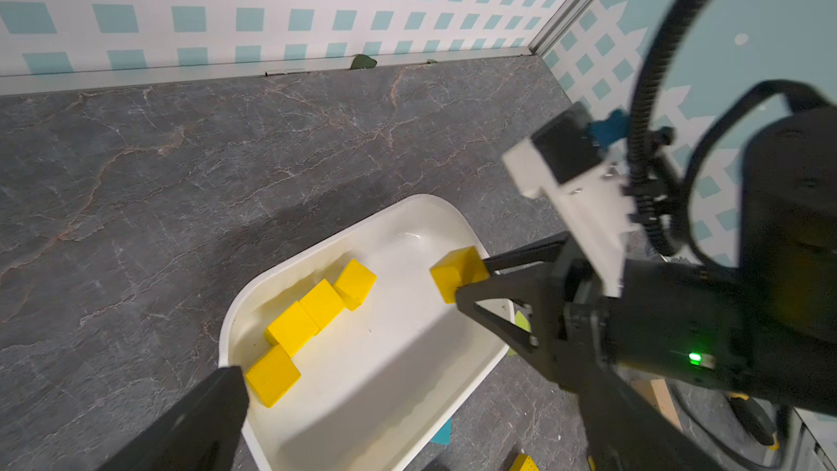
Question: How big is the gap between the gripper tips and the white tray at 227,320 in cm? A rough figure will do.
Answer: 19 centimeters.

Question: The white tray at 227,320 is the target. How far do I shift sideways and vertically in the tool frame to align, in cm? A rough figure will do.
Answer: 12 centimeters to the left; 10 centimeters down.

